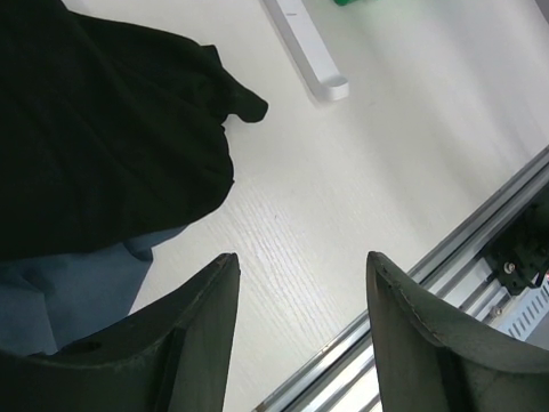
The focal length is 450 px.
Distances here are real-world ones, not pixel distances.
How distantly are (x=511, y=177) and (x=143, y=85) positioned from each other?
0.47 meters

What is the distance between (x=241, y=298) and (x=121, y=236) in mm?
119

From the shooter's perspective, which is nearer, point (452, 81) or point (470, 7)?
point (452, 81)

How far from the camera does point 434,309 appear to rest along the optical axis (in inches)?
3.65

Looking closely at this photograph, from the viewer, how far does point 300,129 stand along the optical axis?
17.76 inches

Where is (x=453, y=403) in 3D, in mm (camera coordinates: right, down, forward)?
(25, 28, 61)

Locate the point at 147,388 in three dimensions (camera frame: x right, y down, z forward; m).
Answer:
(-0.019, 0.027, 0.067)

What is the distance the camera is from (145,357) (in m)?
0.07

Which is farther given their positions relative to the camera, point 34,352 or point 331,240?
point 331,240

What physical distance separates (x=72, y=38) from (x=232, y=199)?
178 millimetres

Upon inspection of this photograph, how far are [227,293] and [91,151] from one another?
22.3 cm

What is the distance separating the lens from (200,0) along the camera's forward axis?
43.6cm

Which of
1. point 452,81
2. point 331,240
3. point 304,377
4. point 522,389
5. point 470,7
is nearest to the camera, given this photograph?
point 522,389

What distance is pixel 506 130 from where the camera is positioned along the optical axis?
0.57 m

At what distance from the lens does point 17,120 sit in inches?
11.08

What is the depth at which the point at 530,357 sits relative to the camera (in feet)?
0.20

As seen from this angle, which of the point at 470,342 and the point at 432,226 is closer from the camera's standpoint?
the point at 470,342

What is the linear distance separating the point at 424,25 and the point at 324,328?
39.3 cm

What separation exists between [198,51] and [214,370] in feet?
1.01

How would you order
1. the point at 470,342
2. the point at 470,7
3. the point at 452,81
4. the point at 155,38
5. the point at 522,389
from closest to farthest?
the point at 522,389, the point at 470,342, the point at 155,38, the point at 452,81, the point at 470,7

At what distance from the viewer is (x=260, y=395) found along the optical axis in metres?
0.39

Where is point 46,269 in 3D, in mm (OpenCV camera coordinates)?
(-154, 43, 309)

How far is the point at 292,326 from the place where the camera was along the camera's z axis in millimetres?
408
